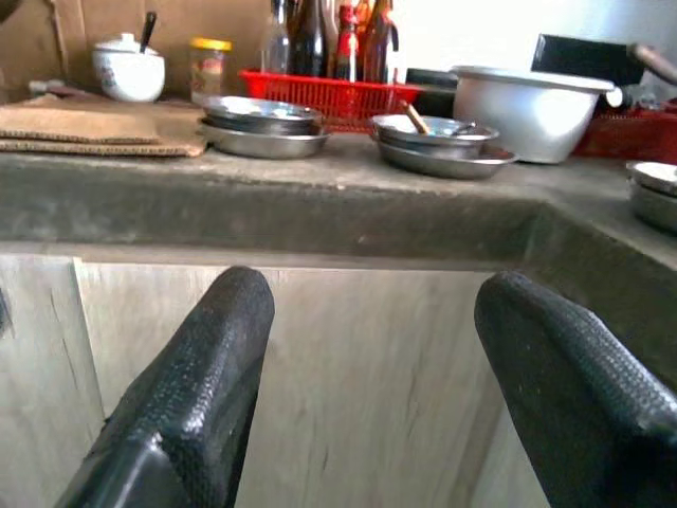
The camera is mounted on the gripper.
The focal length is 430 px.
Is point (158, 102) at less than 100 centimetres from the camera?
Yes.
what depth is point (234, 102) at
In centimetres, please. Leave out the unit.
56.2
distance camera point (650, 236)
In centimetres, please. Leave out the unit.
35.7
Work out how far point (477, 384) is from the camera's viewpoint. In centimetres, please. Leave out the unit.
53.3
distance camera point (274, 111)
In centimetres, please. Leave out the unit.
56.7
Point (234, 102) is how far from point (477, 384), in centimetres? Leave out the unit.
47.5
